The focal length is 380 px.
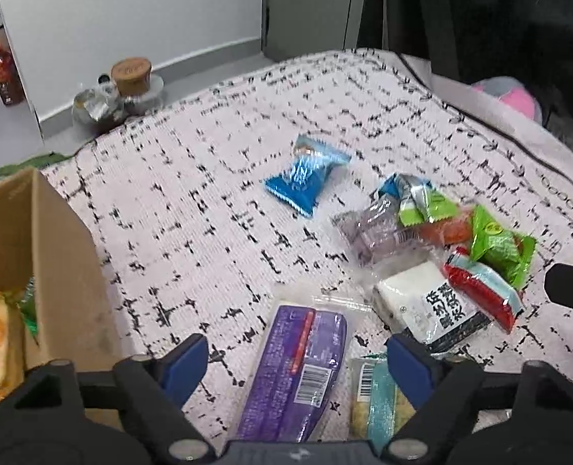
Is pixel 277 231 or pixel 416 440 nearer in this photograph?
pixel 416 440

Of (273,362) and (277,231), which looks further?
(277,231)

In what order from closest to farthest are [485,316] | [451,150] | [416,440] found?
1. [416,440]
2. [485,316]
3. [451,150]

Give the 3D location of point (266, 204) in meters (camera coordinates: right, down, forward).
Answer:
(-0.016, -0.022, 0.296)

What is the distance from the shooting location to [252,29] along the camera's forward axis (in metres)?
1.369

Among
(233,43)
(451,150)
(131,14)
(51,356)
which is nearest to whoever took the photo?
(51,356)

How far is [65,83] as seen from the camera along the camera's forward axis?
3.508ft

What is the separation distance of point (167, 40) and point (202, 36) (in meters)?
0.140

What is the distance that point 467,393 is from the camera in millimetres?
74

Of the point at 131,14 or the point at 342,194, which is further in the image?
the point at 131,14

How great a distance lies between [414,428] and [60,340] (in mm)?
147

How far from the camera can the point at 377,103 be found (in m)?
0.379

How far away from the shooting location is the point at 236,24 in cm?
131.5

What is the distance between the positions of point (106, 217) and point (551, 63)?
0.483m

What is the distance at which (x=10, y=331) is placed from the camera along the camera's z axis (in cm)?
20.0

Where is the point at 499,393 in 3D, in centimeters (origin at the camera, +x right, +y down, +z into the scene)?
(5.4, 4.0, 7.7)

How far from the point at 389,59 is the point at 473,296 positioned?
0.334 metres

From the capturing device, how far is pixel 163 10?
3.616 feet

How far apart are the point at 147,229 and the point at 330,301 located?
0.153 metres

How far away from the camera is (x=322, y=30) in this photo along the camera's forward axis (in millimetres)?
1143

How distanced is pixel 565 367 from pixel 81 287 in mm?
323

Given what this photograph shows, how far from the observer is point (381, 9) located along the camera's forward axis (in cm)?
53.3

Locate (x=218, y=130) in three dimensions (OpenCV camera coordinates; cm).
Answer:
(-6.6, -9.8, 34.8)
